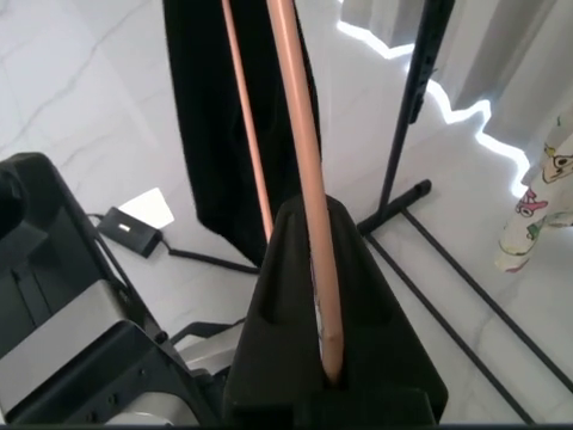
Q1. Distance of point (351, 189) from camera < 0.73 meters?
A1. No

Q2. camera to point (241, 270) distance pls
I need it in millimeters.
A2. ~1171 millimeters

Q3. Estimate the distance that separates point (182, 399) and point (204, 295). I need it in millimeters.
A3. ~835 millimeters

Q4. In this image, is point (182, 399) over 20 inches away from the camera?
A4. No

